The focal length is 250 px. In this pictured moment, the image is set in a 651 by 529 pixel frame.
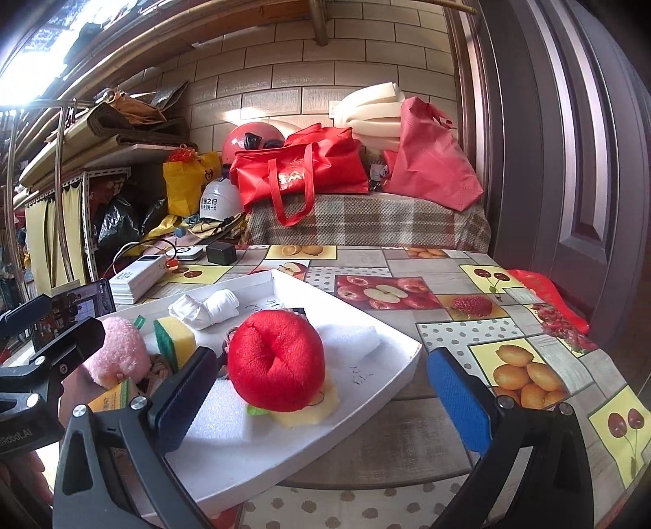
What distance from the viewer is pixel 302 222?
0.719 m

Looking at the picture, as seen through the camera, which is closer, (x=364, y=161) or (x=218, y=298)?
(x=218, y=298)

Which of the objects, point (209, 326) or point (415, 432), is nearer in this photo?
point (415, 432)

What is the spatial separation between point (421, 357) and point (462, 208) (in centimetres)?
50.7

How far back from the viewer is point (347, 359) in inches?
7.60

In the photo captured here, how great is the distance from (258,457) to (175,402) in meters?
0.109

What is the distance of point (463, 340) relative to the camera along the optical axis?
0.875 feet

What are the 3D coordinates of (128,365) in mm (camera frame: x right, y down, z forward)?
(-153, 70, 145)

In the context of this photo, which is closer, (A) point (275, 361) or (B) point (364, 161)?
(A) point (275, 361)

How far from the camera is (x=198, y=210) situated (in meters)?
0.862

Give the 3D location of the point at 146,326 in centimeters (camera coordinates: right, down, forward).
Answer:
(-21.9, 6.2, 25.3)

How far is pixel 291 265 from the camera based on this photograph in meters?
0.507

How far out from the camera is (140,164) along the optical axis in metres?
0.869

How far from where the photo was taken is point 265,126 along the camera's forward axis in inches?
30.29

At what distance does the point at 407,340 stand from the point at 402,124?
64.0 centimetres

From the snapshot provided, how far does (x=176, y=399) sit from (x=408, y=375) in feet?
0.613

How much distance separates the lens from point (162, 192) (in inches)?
38.72

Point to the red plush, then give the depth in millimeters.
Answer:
[277, 360], 145 millimeters
